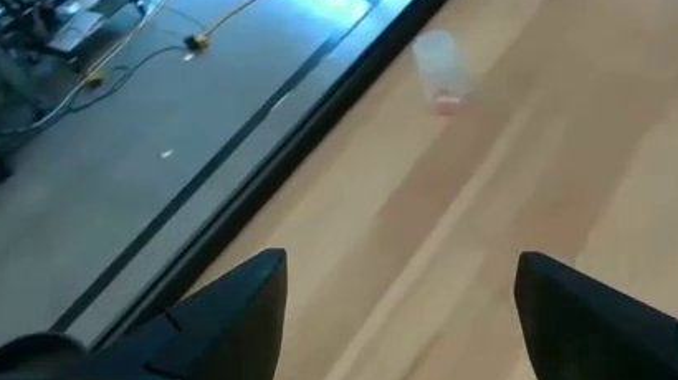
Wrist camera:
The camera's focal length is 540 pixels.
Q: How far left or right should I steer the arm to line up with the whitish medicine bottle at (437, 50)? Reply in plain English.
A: 5.1 cm to the right to line up with the whitish medicine bottle at (437, 50).
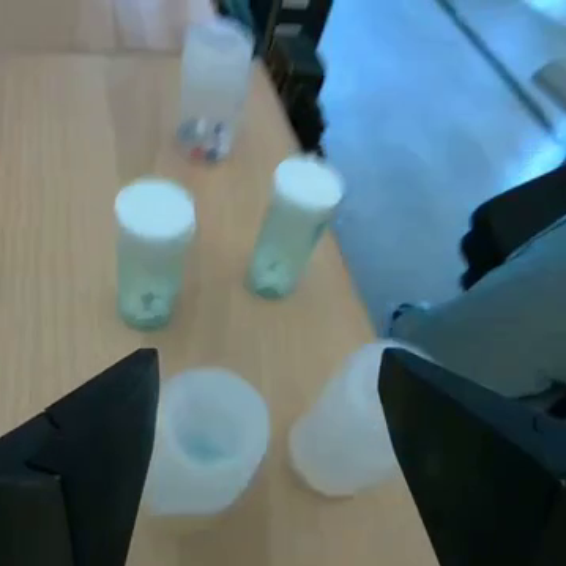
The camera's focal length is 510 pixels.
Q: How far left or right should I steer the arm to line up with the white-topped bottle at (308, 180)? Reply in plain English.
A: 2.2 cm to the right to line up with the white-topped bottle at (308, 180).
